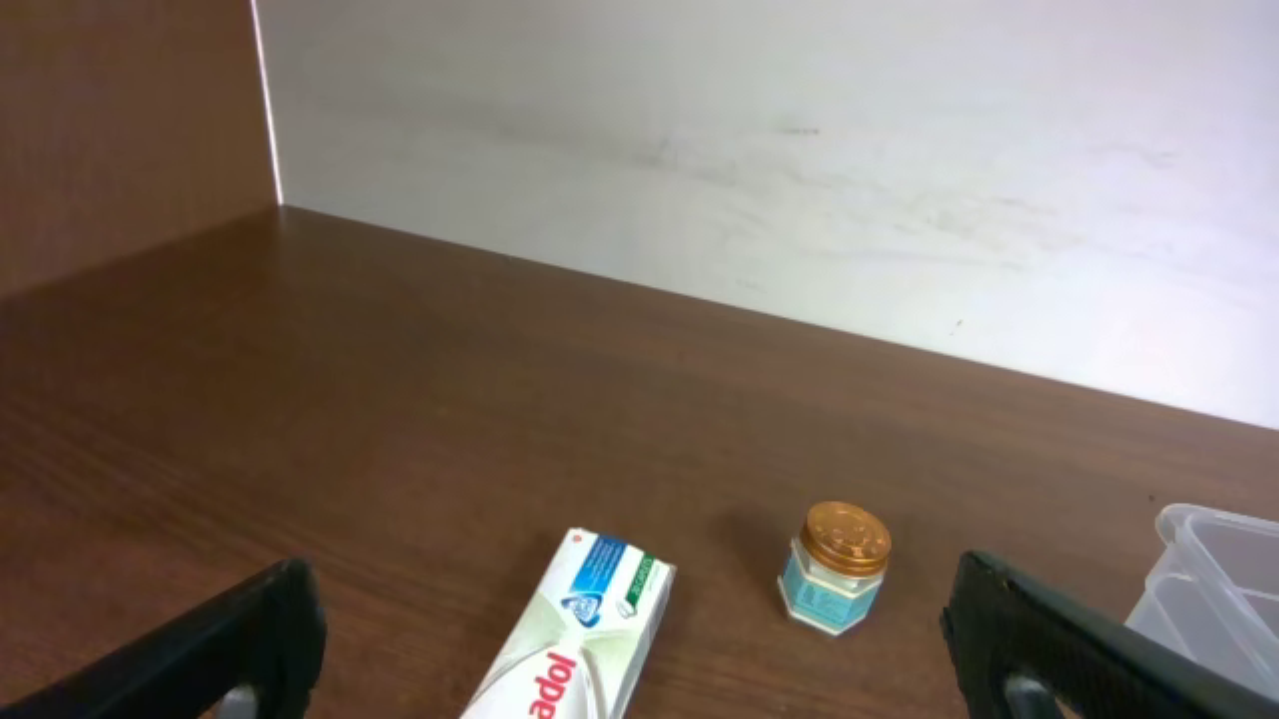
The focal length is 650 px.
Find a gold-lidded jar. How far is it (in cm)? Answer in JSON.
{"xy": [842, 546], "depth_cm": 28.8}
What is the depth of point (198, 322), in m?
0.466
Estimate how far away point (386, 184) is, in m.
0.672
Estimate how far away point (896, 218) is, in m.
0.572
